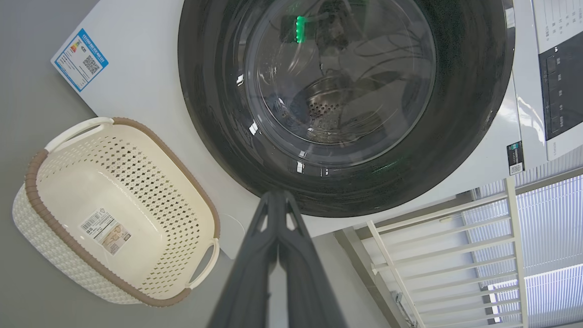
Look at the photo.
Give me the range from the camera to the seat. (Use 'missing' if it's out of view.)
missing
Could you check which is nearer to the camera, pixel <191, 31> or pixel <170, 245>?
Pixel <191, 31>.
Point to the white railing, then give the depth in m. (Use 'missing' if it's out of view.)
<439, 259>, 1.404m
